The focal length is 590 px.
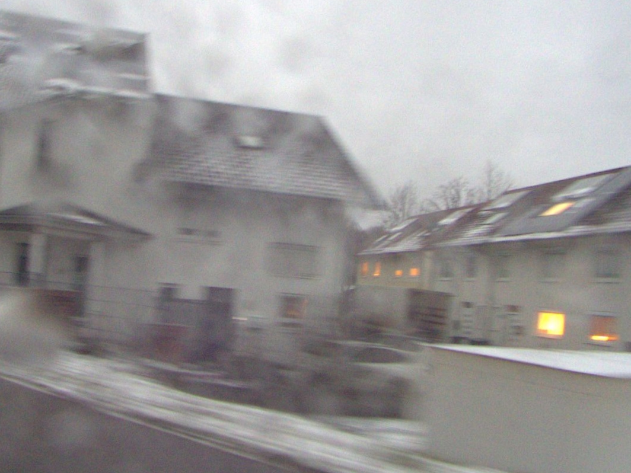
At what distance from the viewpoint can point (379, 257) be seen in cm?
5452

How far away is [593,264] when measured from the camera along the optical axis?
93.4 feet

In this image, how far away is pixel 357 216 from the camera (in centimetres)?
1964

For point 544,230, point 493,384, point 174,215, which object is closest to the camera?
point 493,384

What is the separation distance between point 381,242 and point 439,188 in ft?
51.6

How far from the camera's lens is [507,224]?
3587cm

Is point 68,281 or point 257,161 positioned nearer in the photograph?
point 68,281

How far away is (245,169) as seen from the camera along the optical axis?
19.7 metres

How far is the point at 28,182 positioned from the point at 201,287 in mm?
6167

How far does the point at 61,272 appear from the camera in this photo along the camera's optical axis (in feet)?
56.1

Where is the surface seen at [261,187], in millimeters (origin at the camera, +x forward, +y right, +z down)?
(18966, -1793, -1513)

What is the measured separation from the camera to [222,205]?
19133 millimetres

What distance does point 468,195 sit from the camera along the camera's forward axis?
70.0 m

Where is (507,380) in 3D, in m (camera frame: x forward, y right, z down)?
(8.45, 2.58, 1.92)

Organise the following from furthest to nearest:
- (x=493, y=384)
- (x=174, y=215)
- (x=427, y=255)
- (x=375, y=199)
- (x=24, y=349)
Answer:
(x=427, y=255)
(x=375, y=199)
(x=174, y=215)
(x=493, y=384)
(x=24, y=349)

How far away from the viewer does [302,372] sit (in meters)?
6.63

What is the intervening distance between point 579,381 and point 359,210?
40.4 ft

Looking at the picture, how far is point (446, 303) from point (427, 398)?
80.1 feet

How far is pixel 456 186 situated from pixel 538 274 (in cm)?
3938

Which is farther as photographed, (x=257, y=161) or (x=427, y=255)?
(x=427, y=255)

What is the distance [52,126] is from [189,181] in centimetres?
452

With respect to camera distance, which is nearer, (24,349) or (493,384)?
(24,349)

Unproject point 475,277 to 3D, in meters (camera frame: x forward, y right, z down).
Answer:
(36.10, 9.09, 2.33)
